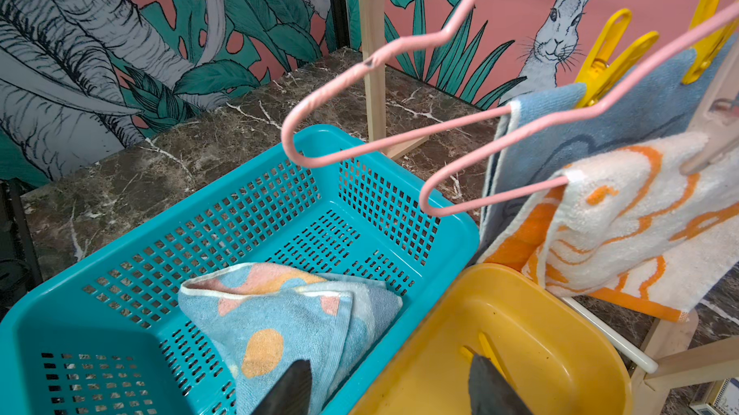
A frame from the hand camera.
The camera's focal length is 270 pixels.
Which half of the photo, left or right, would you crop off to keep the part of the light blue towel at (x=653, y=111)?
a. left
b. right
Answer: a
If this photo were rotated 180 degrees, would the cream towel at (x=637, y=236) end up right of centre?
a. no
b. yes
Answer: a
